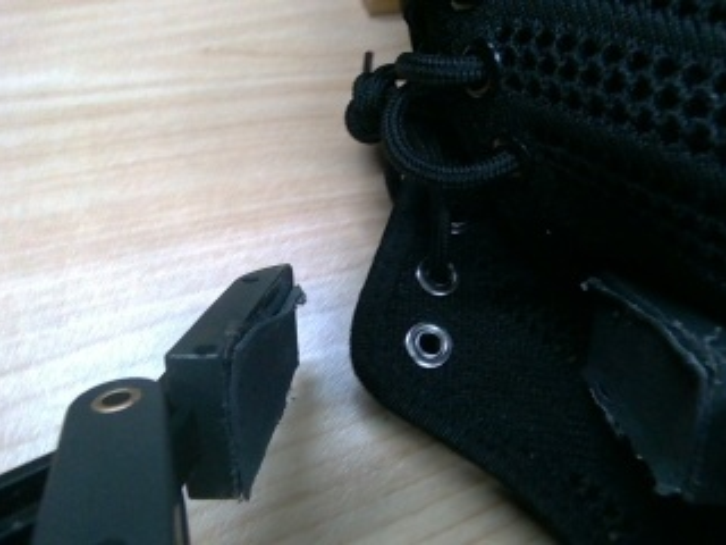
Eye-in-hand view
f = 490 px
**Question:** Depth reading at the spot at (5, 69)? Give it in m. Return JSON.
**Answer:** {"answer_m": 0.163}

**Question:** How much distance separates the camera from the spot at (468, 391)? Give it in m. Return JSON.
**Answer:** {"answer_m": 0.096}

**Question:** Does the spot at (645, 185) appear deeper in the image than the spot at (425, 91)? Return JSON.
**Answer:** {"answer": false}

**Question:** Quick one: depth of the spot at (364, 505)? Give it in m. Return JSON.
**Answer:** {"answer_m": 0.107}

**Question:** Less than 0.04 meters from the camera: is that where the spot at (636, 493) is? Return JSON.
**Answer:** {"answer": false}

